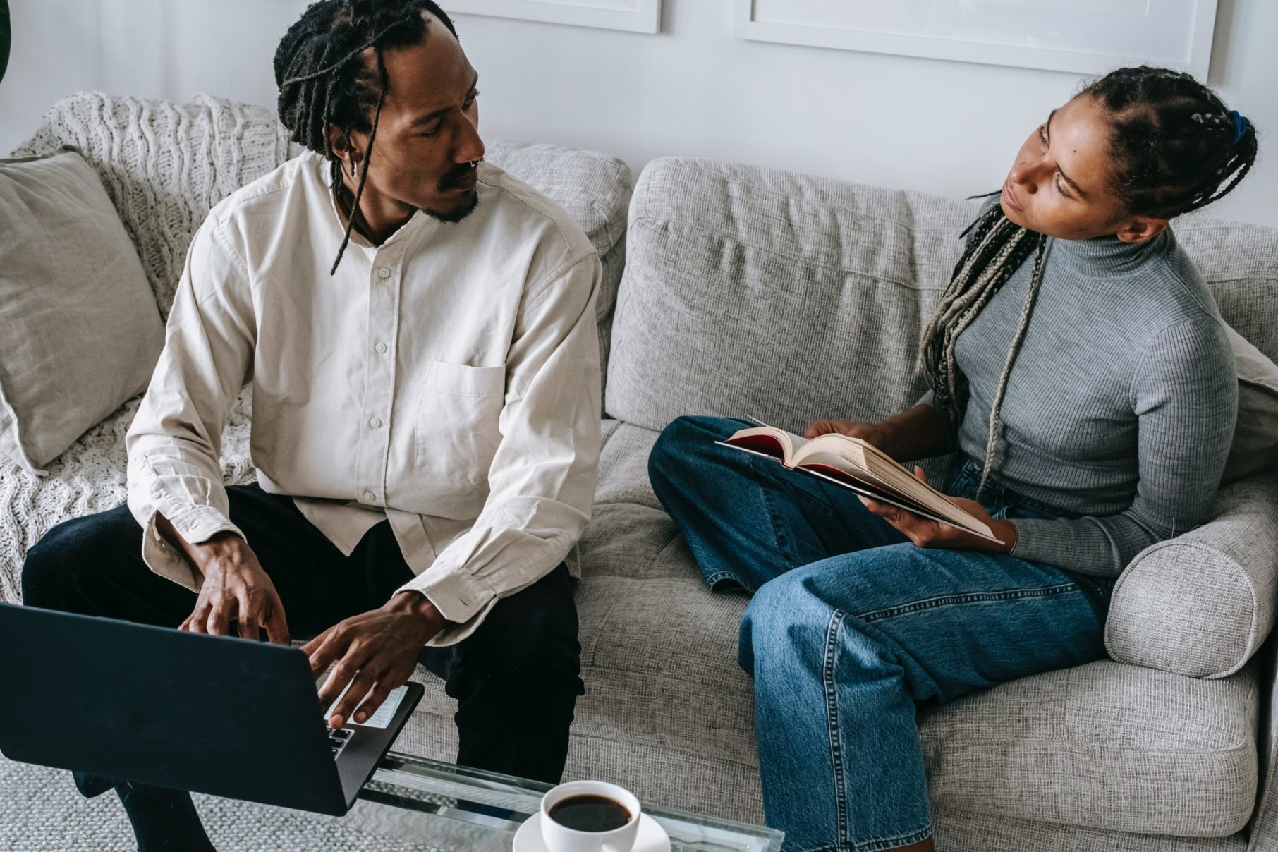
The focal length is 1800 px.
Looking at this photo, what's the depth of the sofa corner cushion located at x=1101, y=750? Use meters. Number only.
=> 1.82
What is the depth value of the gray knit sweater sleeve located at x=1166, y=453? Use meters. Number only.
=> 1.87
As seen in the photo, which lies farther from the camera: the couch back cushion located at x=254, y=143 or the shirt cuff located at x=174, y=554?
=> couch back cushion
